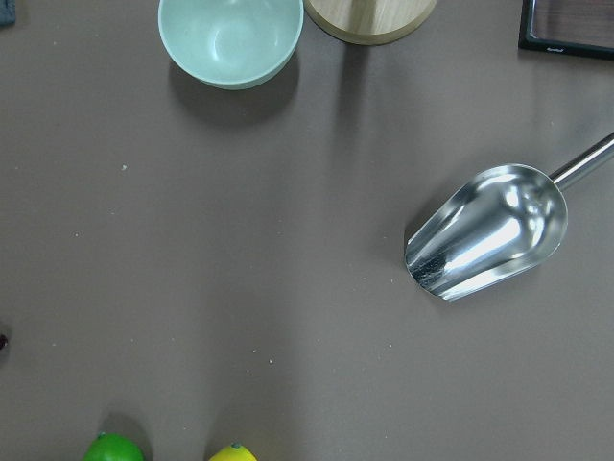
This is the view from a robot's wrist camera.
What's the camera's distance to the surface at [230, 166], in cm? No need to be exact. 45 centimetres
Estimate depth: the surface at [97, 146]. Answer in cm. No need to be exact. 46 centimetres
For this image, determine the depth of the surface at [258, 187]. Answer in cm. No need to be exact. 45 centimetres
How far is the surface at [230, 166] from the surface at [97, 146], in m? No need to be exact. 0.14 metres
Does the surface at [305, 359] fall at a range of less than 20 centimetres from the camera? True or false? false
